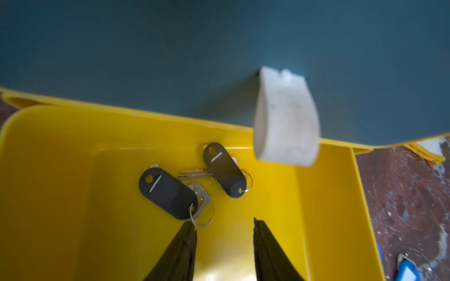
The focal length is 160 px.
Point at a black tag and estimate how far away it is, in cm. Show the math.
Position in the image: (166, 191)
Edge pixels: (142, 174), (194, 211)
Span in the image = sqrt((194 - 142)^2 + (211 - 174)^2) = 64 px
Actual span: about 4.9 cm
Depth = focal length * actual span / span in the image = 160 * 4.9 / 64 = 12.2 cm
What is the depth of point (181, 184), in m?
0.126
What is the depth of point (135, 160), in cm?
12.8
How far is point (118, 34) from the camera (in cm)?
4.2
